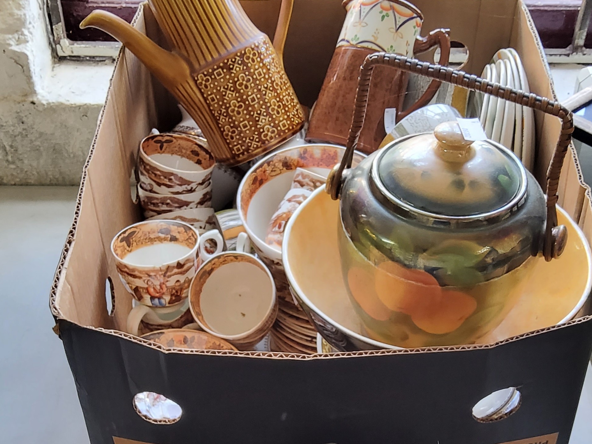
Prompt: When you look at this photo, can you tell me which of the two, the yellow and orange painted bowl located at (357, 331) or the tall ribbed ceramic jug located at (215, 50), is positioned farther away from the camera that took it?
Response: the tall ribbed ceramic jug

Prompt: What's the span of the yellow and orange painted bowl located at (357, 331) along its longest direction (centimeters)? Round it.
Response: 24 centimetres

